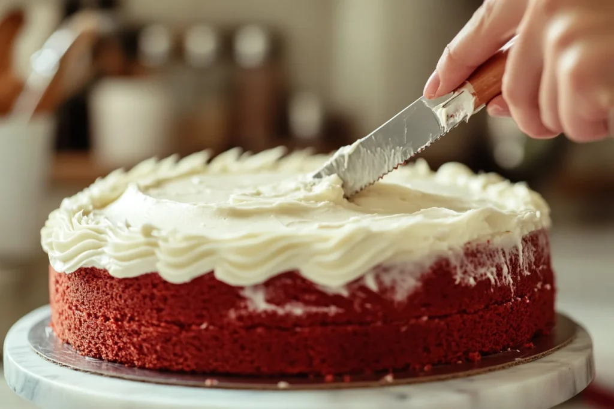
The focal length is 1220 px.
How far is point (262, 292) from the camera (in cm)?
53.8
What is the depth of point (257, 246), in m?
0.53
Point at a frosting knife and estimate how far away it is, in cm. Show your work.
Pixel: (413, 129)
Opposite edges: (313, 176), (512, 41)
Apparent size = √((512 - 313)² + (176 - 41)²) = 240 px
Physical size ≈ 11.5 cm
Depth = focal length × physical size / apparent size = 1220 × 11.5 / 240 = 58.5 cm
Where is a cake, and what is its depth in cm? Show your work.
Pixel: (299, 266)
Opposite edges: (52, 266), (549, 266)
Apparent size = 549 - 52 = 497 px
Physical size ≈ 22.7 cm
Depth = focal length × physical size / apparent size = 1220 × 22.7 / 497 = 55.7 cm
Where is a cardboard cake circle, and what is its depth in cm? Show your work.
Pixel: (374, 380)
Opposite edges: (39, 354), (572, 336)
Apparent size = √((572 - 39)² + (354 - 336)²) = 533 px
Physical size ≈ 23.8 cm
Depth = focal length × physical size / apparent size = 1220 × 23.8 / 533 = 54.5 cm
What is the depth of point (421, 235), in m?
0.55
